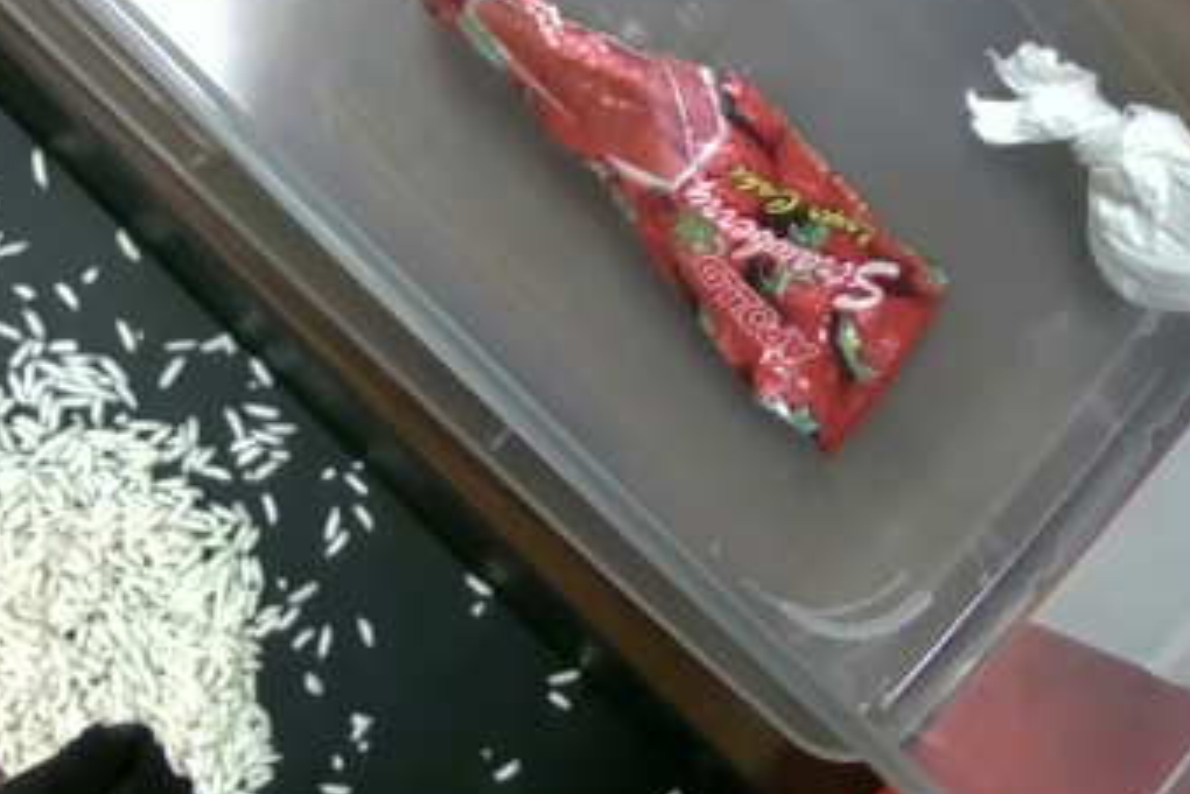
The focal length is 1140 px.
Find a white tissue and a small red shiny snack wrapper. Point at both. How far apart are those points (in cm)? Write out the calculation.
White tissue: pixel (1170, 253), depth ≈ 27.0 cm
Small red shiny snack wrapper: pixel (813, 295), depth ≈ 26.0 cm
Gap in the image plane ≈ 8.6 cm
Depth gap = 27.0 − 26.0 = 1.0 cm
Distance = √(gap in the image plane² + depth gap²) = √(8.6² + 1.0²) = 8.7 cm
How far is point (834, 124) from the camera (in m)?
0.275
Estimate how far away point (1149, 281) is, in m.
0.274
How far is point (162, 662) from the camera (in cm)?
22.7
